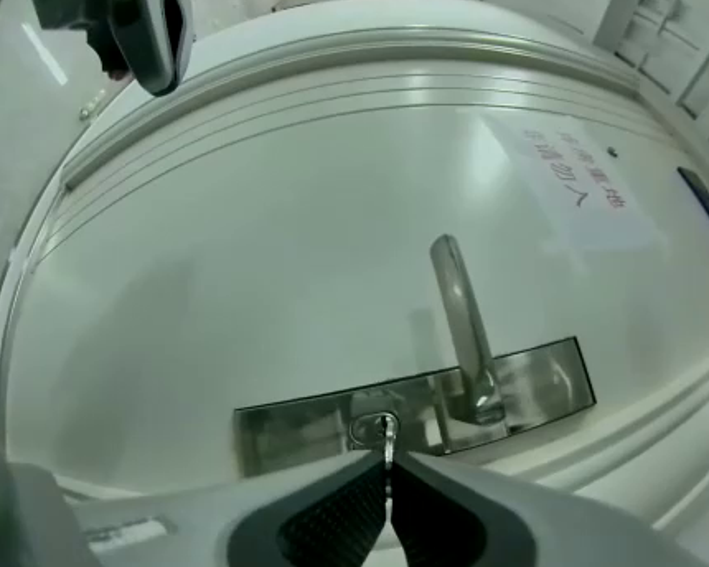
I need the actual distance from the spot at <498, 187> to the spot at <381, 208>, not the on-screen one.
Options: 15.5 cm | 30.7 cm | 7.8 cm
15.5 cm
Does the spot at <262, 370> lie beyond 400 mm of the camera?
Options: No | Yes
No
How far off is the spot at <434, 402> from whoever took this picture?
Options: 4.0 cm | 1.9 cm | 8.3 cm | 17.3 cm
17.3 cm
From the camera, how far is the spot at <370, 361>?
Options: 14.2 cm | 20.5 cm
20.5 cm
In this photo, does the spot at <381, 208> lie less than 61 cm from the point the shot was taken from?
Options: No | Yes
Yes
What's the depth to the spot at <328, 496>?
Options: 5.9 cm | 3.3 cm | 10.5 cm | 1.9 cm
5.9 cm
